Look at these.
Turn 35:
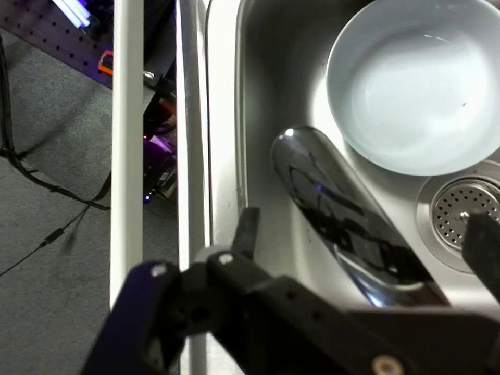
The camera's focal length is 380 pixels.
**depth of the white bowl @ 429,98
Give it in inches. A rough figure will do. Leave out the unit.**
16

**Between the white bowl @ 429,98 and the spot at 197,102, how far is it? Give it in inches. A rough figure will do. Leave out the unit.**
10

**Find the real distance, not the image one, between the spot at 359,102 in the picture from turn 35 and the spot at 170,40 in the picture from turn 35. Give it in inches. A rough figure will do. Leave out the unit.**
10

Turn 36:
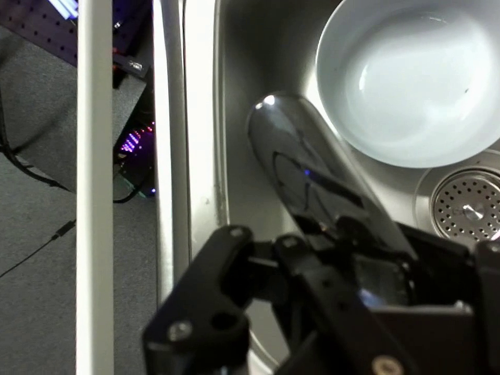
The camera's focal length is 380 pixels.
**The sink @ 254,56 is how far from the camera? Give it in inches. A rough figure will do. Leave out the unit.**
14

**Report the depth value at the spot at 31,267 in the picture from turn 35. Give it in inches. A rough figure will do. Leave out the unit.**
59

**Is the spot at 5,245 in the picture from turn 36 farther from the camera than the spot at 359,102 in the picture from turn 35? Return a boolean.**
True

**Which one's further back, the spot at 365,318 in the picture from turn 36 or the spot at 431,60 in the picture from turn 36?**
spot at 431,60 in the picture from turn 36

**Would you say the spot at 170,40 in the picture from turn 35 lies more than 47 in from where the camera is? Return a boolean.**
False

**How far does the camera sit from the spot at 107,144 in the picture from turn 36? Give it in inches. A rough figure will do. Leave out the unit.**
10

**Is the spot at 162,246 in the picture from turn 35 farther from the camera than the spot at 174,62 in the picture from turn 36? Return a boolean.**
True

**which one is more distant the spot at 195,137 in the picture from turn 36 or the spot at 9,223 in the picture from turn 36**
spot at 9,223 in the picture from turn 36

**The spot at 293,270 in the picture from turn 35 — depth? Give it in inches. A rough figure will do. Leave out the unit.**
15

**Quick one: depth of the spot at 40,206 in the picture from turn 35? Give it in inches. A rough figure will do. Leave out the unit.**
60

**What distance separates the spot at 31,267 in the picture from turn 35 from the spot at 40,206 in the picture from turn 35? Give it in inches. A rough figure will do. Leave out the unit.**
9

